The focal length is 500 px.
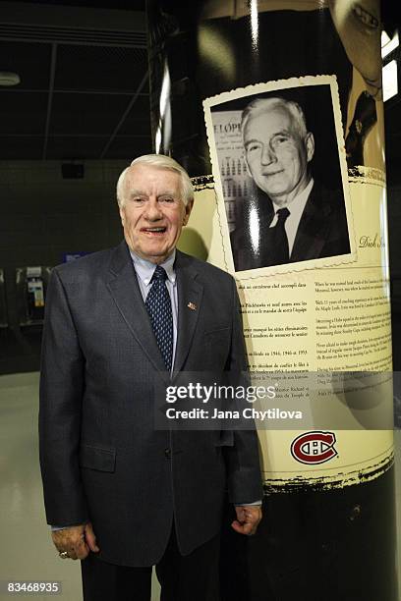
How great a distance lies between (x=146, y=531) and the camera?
130 centimetres

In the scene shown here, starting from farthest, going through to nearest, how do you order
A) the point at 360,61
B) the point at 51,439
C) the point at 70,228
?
1. the point at 70,228
2. the point at 360,61
3. the point at 51,439

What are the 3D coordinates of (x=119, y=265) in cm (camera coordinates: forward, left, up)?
(133, 22, 9)

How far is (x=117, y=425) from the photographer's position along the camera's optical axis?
1282mm

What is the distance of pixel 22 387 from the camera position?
680 centimetres

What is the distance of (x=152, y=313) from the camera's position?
1324mm

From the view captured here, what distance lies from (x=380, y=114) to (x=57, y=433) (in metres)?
1.42

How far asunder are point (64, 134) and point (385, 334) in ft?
19.0

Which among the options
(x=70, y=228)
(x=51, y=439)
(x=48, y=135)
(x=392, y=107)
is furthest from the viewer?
(x=70, y=228)

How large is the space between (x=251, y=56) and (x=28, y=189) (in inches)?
283

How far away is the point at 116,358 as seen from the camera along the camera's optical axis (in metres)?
1.27

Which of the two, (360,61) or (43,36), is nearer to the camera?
(360,61)

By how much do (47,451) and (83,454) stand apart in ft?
0.30

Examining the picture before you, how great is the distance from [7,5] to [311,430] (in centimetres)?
309

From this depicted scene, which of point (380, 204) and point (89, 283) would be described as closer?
point (89, 283)

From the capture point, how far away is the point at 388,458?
1.73 m

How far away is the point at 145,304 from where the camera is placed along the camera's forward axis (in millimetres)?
1336

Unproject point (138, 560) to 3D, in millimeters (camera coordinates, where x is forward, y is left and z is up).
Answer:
(1309, 163, -679)

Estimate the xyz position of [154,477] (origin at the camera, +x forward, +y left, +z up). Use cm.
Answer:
(130, 12, -46)

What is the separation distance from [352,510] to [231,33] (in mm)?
1527

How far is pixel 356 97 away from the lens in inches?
61.1

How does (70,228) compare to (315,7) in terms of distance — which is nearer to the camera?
(315,7)

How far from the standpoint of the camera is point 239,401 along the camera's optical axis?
58.0 inches
